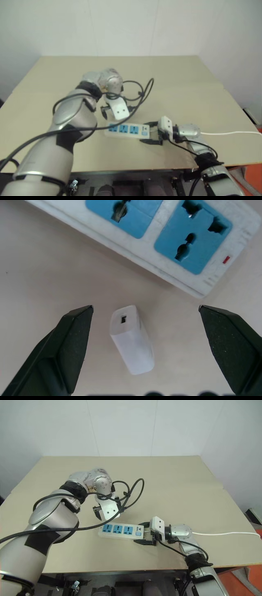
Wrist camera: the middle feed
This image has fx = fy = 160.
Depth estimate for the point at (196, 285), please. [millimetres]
Depth: 109 mm.
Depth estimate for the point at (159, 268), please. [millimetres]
Depth: 103 mm.
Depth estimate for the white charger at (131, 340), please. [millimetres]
Depth: 116 mm.
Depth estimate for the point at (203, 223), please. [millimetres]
Depth: 92 mm.
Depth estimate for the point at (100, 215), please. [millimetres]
Depth: 87 mm.
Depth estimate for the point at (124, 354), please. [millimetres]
Depth: 122 mm.
